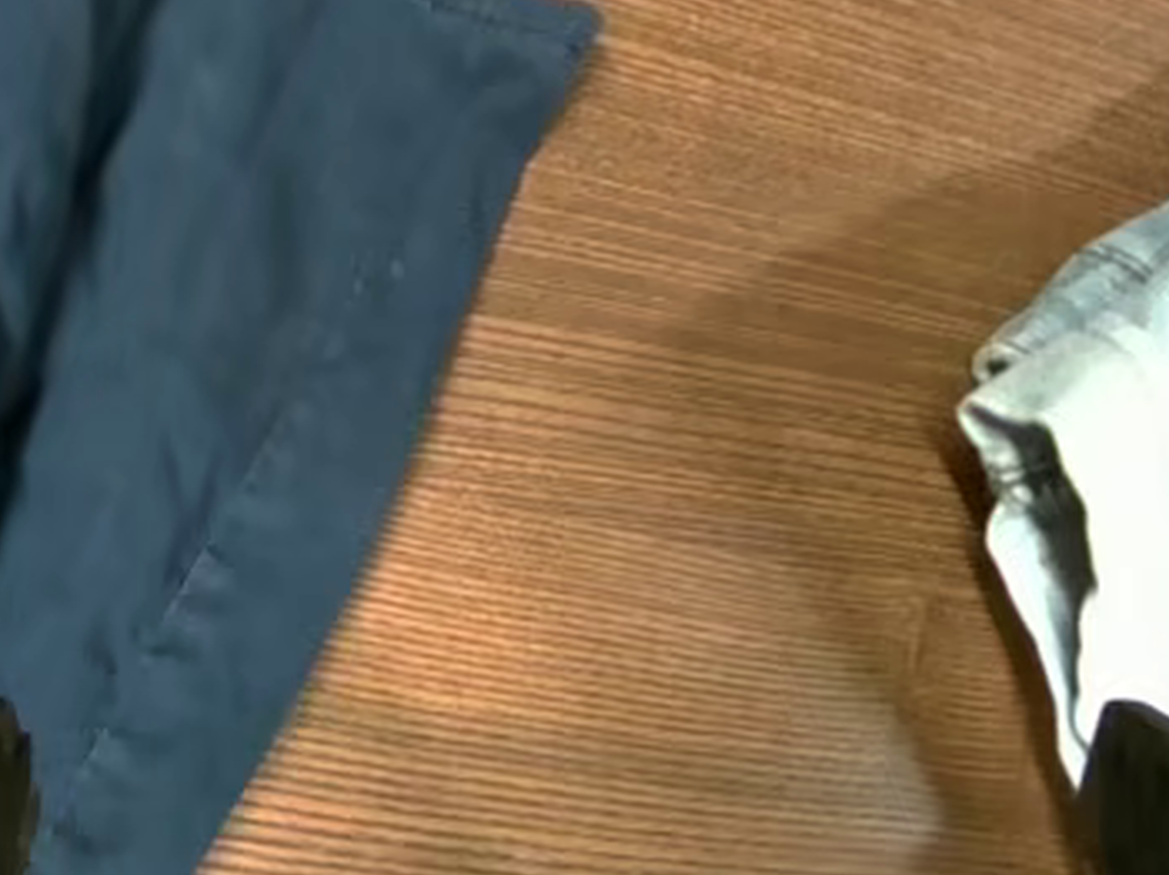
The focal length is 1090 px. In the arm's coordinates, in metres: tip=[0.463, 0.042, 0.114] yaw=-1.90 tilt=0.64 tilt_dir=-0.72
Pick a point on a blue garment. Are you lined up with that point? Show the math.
Blue garment: at (25, 115)
Going straight down, the gripper lands at: (385, 616)
Gap right in the image ≈ -0.068 m
Gap up in the image ≈ 0.087 m
Image right, in the arm's axes = (cos(yaw), sin(yaw)) = (cos(-1.90), sin(-1.90)) = (-0.323, -0.946)
Image up, in the arm's axes = (-sin(yaw), cos(yaw)) = (0.946, -0.323)
Move = gap right × image right + gap up × image up = -0.068 × (-0.323, -0.946) + 0.087 × (0.946, -0.323) = (0.104, 0.036) m
Goal = tip + move = (0.463, 0.042) + (0.104, 0.036) = (0.567, 0.078) m
Length of the move = √(0.104² + 0.036²) = 0.110 m
Lined up (within 0.02 m)? 0.110 ≥ 0.02, so no
